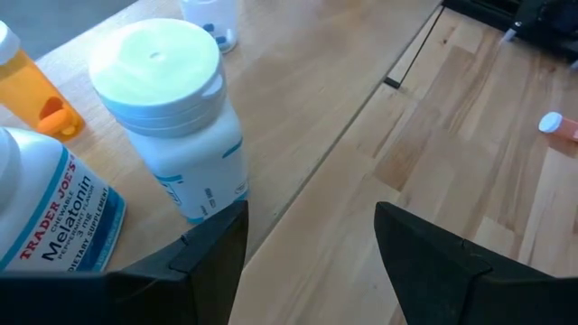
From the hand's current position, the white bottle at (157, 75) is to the left.
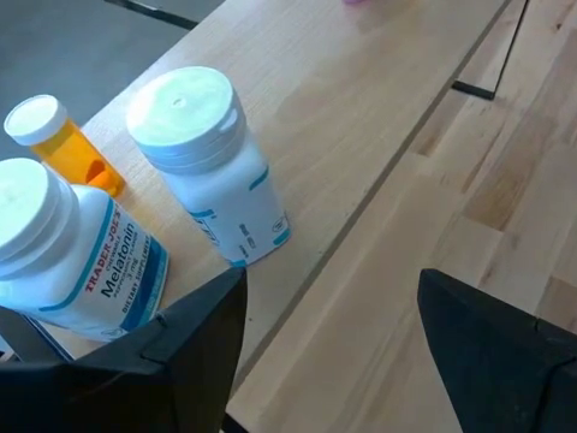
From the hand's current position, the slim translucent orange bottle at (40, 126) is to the left.
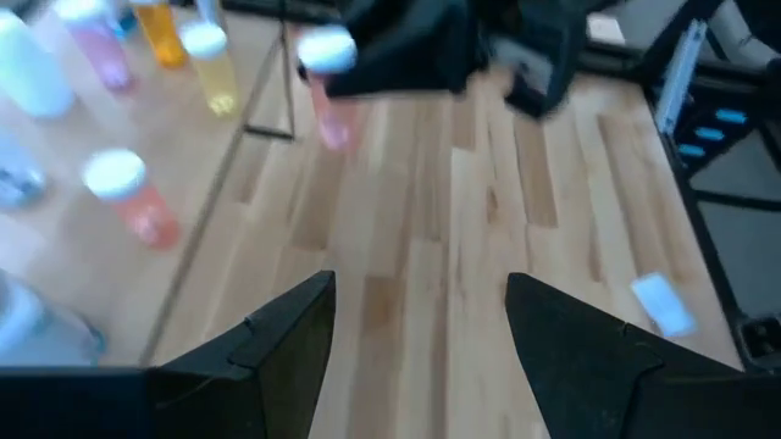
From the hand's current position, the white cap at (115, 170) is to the left.
